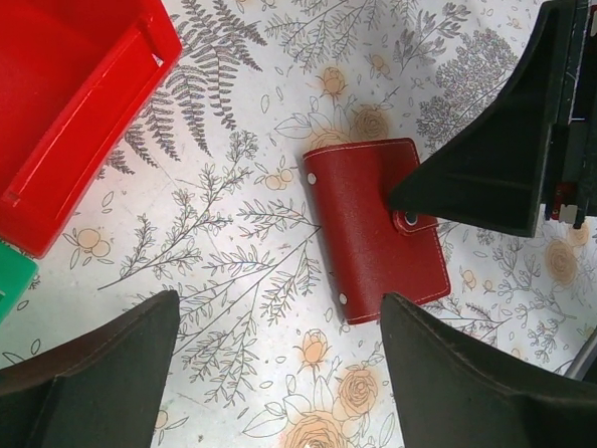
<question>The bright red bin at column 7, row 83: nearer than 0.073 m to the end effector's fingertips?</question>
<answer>no</answer>
